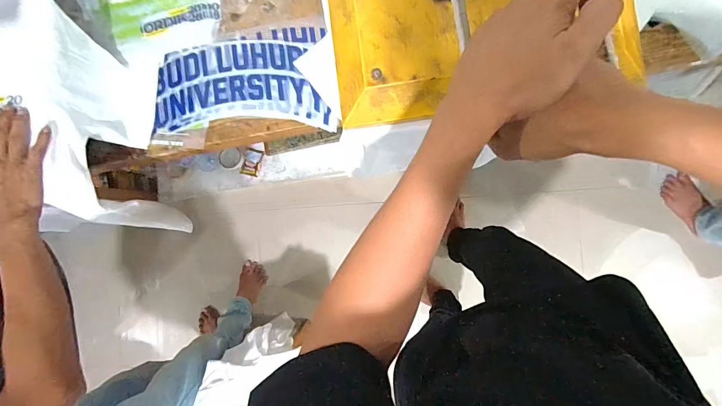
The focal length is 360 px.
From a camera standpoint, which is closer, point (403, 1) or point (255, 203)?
point (403, 1)

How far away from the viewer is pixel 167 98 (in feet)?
2.23

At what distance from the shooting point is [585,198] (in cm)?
133.5

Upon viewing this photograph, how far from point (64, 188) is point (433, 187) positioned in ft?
1.92

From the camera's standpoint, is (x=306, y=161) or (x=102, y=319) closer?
(x=306, y=161)

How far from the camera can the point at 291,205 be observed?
1.42 meters

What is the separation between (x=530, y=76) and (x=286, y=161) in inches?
46.95

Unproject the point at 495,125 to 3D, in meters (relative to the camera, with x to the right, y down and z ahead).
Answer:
(0.102, -0.059, 0.278)

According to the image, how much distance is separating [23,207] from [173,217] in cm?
32.2

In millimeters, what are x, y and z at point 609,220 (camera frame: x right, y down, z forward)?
(909, 64, 1334)

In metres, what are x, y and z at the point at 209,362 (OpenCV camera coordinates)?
(-0.381, 0.400, 0.914)

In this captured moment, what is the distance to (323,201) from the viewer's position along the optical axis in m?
1.41

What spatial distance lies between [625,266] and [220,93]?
1.48 metres

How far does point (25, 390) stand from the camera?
16.26 inches

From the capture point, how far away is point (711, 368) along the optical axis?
1322mm

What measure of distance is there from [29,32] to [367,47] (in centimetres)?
52.4

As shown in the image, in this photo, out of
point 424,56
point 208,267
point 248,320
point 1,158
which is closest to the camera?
point 424,56

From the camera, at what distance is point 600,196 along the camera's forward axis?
1.32 meters

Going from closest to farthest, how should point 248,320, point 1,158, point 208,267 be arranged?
point 1,158
point 248,320
point 208,267

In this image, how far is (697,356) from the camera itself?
135.1cm

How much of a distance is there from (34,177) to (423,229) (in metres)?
0.59

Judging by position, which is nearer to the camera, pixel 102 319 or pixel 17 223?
pixel 17 223

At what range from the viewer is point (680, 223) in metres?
1.25
